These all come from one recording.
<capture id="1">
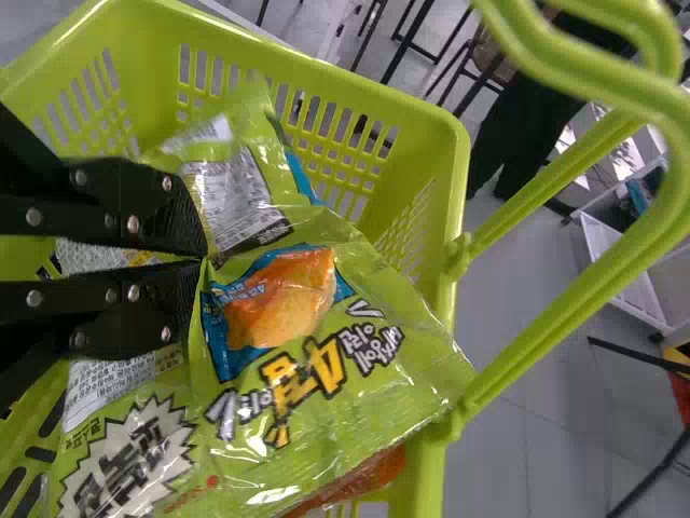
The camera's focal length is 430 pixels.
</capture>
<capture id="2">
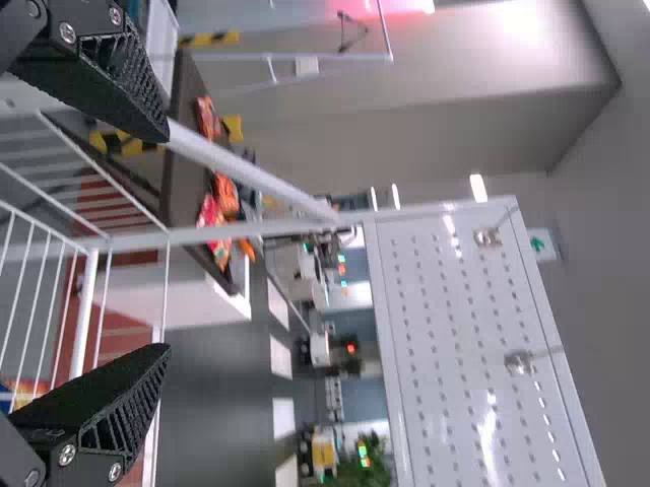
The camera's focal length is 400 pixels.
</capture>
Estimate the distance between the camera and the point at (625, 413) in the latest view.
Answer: Approx. 2.05 metres
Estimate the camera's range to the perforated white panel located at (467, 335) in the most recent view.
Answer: Approx. 0.43 metres
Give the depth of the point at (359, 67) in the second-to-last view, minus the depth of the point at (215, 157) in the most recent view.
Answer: 1.71 metres
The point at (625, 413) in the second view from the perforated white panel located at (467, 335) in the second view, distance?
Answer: Approx. 2.27 metres
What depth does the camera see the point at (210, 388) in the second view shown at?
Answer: Approx. 3.39 metres
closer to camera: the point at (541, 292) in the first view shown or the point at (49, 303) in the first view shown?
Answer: The point at (49, 303) in the first view shown
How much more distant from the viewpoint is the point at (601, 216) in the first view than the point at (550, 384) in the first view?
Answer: Approx. 0.83 metres
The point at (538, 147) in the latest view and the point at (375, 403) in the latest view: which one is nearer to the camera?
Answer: The point at (538, 147) in the latest view
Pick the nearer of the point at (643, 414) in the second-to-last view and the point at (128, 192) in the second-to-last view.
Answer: The point at (128, 192) in the second-to-last view
